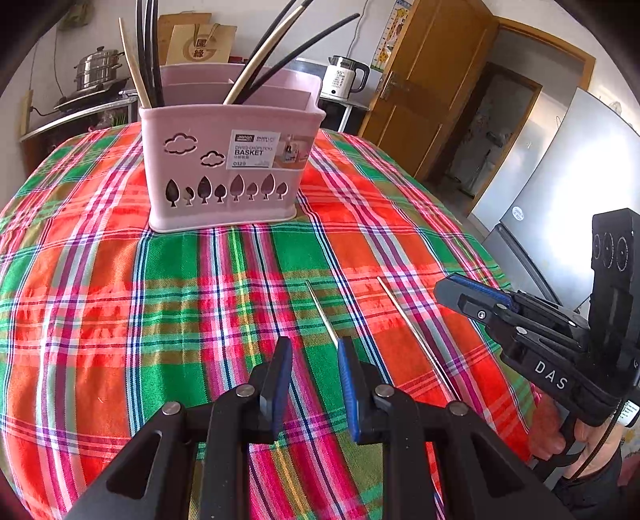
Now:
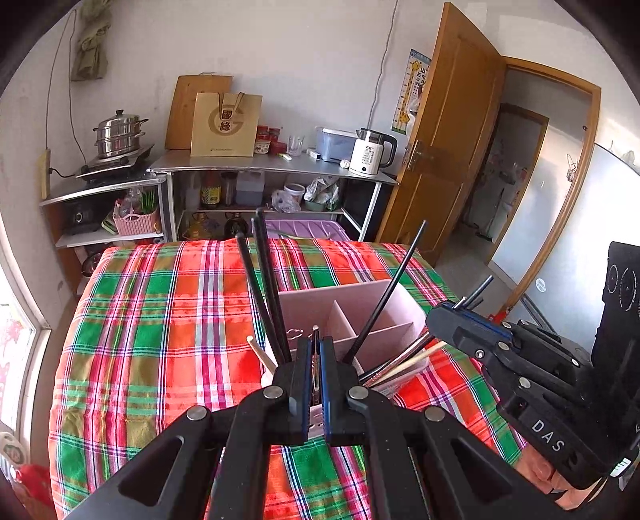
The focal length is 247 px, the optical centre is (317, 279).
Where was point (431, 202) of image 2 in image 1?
[405, 136]
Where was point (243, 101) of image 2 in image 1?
[218, 31]
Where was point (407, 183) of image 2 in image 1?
[379, 110]
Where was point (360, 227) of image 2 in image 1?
hidden
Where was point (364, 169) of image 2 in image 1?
[334, 92]
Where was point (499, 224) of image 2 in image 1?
[481, 181]
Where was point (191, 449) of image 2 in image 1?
on the gripper
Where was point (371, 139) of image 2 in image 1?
[342, 64]
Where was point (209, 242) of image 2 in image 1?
hidden
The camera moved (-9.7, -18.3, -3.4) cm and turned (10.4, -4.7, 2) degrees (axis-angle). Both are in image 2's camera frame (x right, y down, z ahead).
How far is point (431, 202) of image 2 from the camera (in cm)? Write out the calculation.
In image 1: (405, 136)
Lens distortion: too large to triangulate
Depth ≈ 143.0 cm
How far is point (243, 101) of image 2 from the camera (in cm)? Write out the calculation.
In image 1: (218, 31)
Lens distortion: too large to triangulate
Depth ≈ 85.8 cm
